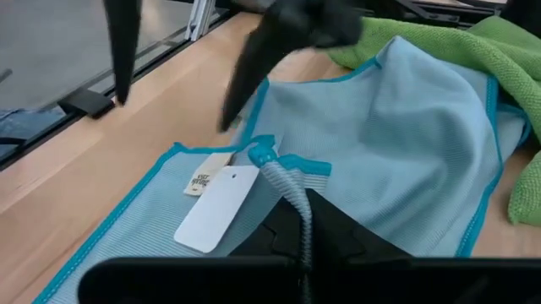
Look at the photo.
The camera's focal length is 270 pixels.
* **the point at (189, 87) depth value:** 28.9 centimetres
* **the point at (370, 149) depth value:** 19.2 centimetres
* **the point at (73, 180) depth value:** 21.1 centimetres
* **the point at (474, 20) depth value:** 31.8 centimetres
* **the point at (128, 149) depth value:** 23.0 centimetres
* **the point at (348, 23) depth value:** 15.7 centimetres
